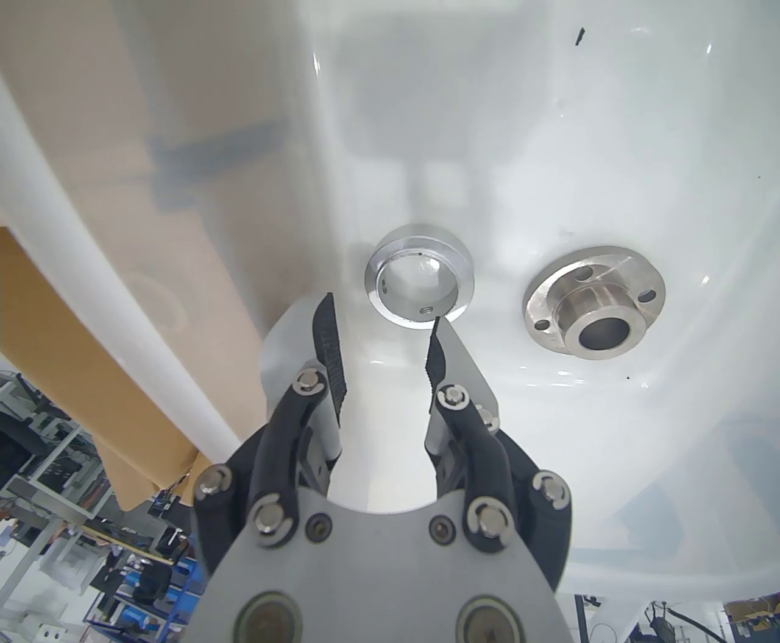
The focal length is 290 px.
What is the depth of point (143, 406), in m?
0.277
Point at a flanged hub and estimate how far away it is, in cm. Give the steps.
Position in the image: (549, 304)
Opposite edges: (594, 246), (594, 360)
Size in the image = 360 - 246 = 114 px
True size: about 4.8 cm
Depth = focal length * true size / size in the image = 290 * 4.8 / 114 = 12.2 cm
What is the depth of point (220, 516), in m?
0.063
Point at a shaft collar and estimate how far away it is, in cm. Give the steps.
Position in the image: (426, 239)
Opposite edges: (364, 277), (473, 277)
Size in the image = 473 - 364 = 109 px
True size: about 4.9 cm
Depth = focal length * true size / size in the image = 290 * 4.9 / 109 = 13.0 cm
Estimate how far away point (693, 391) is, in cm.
14.9
